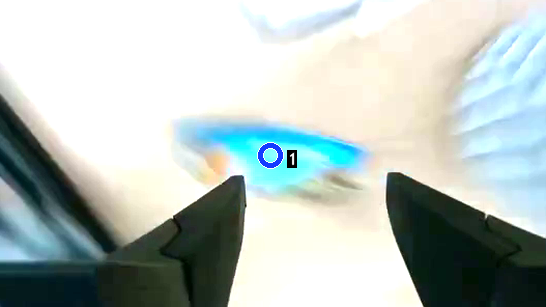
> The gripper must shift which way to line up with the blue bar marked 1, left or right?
Left
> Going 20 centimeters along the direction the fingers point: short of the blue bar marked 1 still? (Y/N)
N
